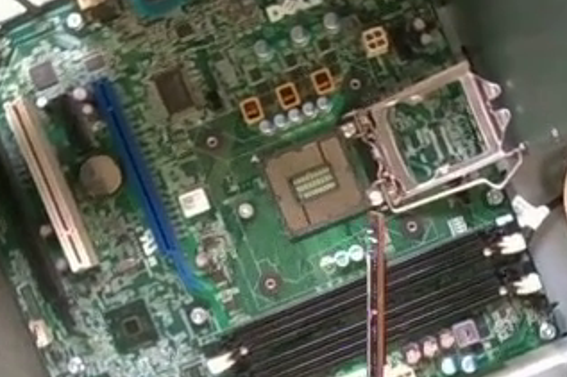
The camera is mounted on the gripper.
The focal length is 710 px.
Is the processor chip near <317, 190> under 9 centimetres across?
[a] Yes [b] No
a
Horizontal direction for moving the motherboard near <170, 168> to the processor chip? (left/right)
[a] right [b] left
a
